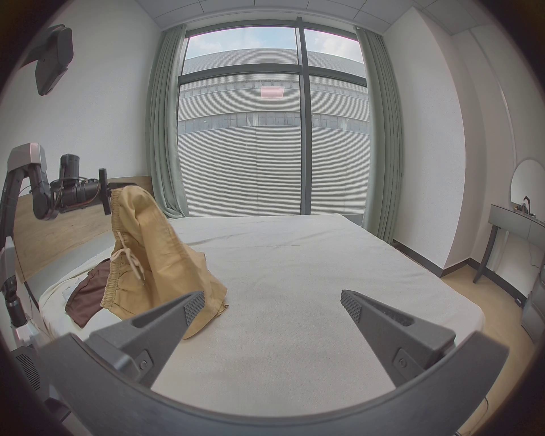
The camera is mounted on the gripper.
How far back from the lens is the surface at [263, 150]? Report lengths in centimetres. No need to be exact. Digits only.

144

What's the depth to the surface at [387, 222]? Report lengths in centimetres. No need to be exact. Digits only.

141

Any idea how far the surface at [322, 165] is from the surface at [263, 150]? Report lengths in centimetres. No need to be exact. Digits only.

62

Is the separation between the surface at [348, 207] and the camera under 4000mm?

yes

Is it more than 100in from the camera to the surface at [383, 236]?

no

